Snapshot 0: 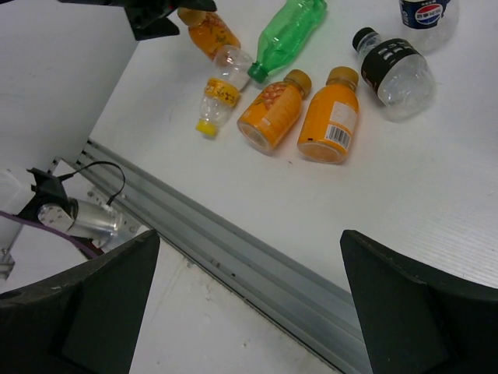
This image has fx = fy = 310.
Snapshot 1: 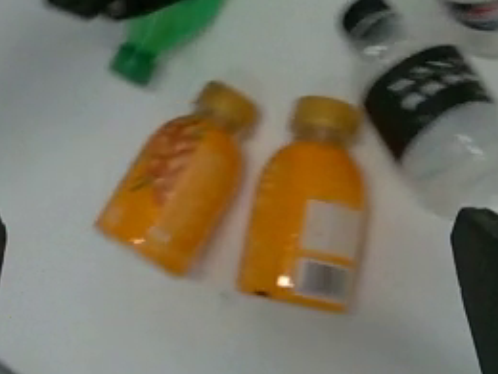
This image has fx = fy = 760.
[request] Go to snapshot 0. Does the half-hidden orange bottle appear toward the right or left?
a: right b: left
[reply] a
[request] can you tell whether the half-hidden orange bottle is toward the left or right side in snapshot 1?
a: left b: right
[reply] a
